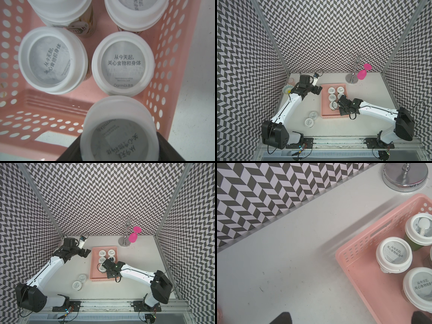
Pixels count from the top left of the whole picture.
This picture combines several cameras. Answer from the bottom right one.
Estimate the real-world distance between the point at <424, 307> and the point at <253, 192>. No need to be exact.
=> 48 centimeters
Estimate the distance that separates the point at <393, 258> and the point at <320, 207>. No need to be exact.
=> 28 centimeters
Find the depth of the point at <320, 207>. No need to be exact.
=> 43 centimeters
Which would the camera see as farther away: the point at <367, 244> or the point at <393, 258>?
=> the point at <367, 244>
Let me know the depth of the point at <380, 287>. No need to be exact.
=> 29 centimeters
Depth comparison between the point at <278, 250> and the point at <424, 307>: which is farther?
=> the point at <278, 250>
